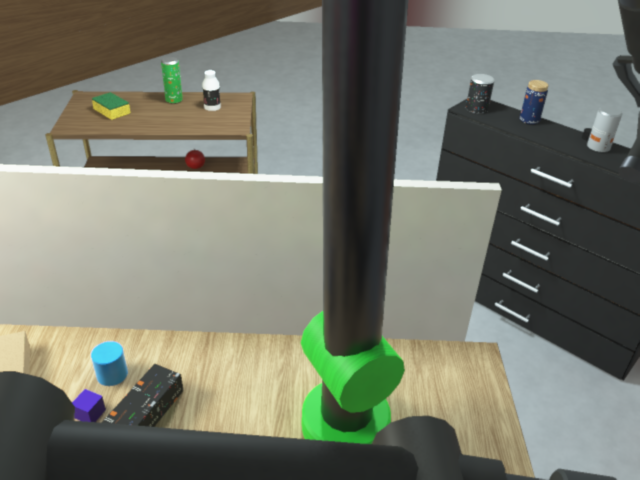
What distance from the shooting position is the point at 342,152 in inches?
22.32

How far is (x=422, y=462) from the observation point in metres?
0.573

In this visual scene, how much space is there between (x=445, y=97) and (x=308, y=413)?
328.4 centimetres

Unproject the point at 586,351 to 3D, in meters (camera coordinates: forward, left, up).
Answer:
(2.124, -0.892, -0.373)

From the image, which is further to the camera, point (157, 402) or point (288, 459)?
point (157, 402)

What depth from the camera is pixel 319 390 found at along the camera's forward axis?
866mm

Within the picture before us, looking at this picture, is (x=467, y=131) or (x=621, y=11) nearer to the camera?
(x=621, y=11)

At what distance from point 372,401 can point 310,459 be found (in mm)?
253

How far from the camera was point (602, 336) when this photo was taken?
205.9 centimetres

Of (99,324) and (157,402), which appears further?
(99,324)

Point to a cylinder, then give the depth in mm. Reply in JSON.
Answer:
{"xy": [109, 363], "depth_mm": 877}

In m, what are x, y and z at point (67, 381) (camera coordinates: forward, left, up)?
(0.908, 0.361, -0.203)

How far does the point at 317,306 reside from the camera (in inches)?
47.60

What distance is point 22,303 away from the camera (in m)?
1.219

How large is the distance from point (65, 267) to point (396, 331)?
635 mm

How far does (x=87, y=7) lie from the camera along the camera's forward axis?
368.6 cm

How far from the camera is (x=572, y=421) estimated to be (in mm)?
1952

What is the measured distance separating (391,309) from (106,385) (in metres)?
0.542
